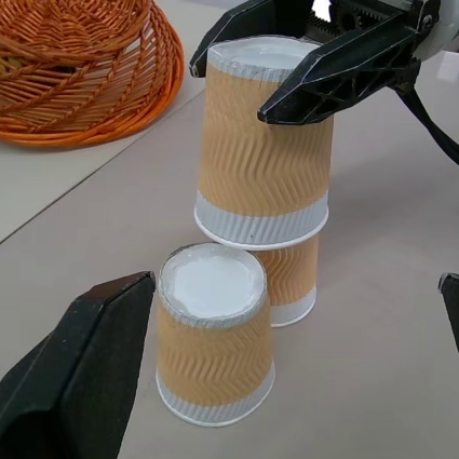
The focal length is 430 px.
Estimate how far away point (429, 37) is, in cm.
18.7
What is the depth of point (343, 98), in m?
0.172
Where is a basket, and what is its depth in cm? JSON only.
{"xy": [35, 72], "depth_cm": 37.1}
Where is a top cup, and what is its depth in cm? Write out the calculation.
Position in the image: (262, 197)
Opposite edges: (259, 249), (271, 36)
Span in pixels = √((271 - 259)² + (249 - 36)²) = 213 px
True span ≈ 10.0 cm
Depth = focal length · true span / span in pixels = 430 · 10.0 / 213 = 20.2 cm
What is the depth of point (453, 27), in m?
0.190
